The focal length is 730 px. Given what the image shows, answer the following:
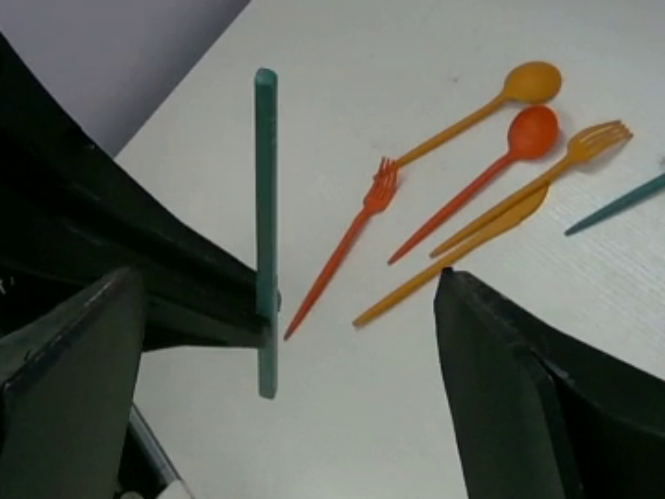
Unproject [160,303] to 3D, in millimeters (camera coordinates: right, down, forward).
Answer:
(-50, 15, 211)

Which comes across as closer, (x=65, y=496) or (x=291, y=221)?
(x=65, y=496)

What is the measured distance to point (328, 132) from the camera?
0.681 metres

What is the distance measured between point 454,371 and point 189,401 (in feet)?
1.773

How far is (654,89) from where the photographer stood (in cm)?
55.5

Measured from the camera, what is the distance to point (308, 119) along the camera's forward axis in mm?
697

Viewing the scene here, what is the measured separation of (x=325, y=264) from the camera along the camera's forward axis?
633mm

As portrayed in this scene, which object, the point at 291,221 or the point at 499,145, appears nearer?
the point at 499,145

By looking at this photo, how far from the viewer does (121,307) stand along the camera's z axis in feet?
0.427

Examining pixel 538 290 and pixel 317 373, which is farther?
pixel 317 373

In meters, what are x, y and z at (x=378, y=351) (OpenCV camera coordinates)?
(0.035, 0.078, 0.583)

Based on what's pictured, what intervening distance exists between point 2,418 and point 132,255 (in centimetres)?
13.4

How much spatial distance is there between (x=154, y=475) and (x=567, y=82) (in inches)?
18.68

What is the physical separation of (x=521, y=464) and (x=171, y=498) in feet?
1.867

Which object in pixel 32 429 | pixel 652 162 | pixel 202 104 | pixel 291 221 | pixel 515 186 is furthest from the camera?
pixel 202 104

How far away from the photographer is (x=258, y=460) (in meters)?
0.595

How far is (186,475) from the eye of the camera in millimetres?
621

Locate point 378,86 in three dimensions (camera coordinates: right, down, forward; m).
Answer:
(0.043, -0.152, 0.674)

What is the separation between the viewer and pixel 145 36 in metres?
0.788

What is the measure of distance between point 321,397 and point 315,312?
71mm

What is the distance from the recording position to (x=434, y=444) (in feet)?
1.766

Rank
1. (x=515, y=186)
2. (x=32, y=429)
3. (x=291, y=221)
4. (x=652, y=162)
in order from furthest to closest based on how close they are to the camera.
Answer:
(x=291, y=221), (x=515, y=186), (x=652, y=162), (x=32, y=429)

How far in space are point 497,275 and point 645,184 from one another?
123 millimetres
